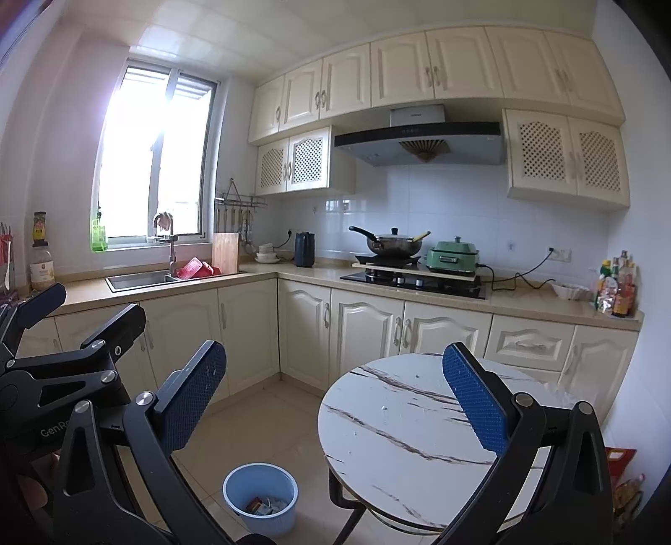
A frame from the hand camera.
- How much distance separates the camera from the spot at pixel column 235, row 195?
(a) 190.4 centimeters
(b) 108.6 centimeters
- a
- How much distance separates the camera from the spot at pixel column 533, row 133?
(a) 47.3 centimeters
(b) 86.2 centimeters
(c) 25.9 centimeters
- b
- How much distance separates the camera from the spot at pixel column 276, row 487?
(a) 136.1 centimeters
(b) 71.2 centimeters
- b
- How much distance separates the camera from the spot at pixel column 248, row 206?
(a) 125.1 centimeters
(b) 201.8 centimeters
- b
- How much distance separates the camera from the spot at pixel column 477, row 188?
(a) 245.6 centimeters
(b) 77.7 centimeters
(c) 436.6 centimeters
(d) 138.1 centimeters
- d
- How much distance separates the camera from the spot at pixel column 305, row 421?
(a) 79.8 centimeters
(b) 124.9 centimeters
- b
